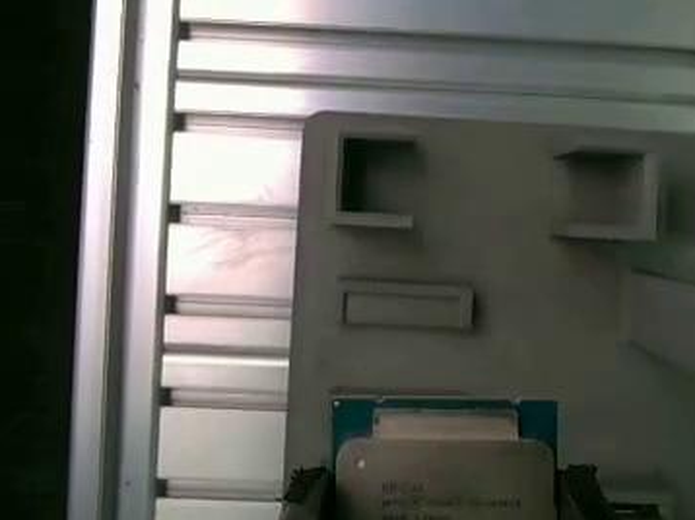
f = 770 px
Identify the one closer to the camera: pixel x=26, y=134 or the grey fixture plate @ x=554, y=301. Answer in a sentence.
Between the grey fixture plate @ x=554, y=301 and pixel x=26, y=134, the nearer to the camera turns out to be the grey fixture plate @ x=554, y=301.
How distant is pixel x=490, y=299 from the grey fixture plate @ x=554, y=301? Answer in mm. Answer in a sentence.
distance from the grey fixture plate @ x=554, y=301 to pixel x=490, y=299 is roughly 28 millimeters
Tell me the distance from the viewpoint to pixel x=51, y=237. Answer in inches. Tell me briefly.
The depth of pixel x=51, y=237 is 46 inches.
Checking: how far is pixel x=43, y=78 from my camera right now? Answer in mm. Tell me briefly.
The range from the camera to pixel x=43, y=78 is 1151 millimeters.
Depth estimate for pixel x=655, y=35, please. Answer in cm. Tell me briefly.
The camera sees pixel x=655, y=35 at a depth of 33 centimeters.
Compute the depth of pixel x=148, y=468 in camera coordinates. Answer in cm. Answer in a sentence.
From the viewpoint of this photo, pixel x=148, y=468 is 35 centimeters away.
